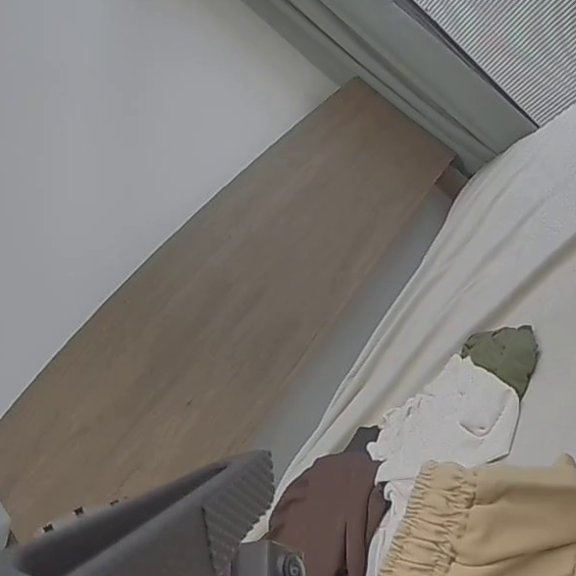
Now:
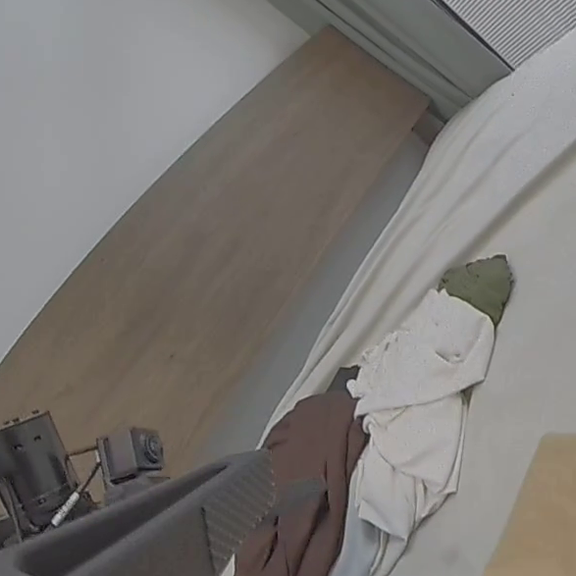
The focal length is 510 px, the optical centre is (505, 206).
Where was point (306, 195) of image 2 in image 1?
[330, 247]
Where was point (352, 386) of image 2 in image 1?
[372, 448]
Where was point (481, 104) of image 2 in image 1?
[505, 161]
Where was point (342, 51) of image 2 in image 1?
[370, 103]
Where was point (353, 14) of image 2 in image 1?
[382, 68]
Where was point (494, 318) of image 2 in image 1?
[518, 391]
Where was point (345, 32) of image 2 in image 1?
[373, 85]
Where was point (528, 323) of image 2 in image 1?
[553, 399]
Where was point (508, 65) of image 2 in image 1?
[533, 122]
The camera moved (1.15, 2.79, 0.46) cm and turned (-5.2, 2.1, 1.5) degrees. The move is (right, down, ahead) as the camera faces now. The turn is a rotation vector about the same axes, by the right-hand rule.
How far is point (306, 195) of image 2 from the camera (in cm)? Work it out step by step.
Match in image 1: (330, 247)
Lens distortion: too large to triangulate
Depth ≈ 116.4 cm
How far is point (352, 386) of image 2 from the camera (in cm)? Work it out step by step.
Match in image 1: (372, 448)
Lens distortion: too large to triangulate
Depth ≈ 63.9 cm
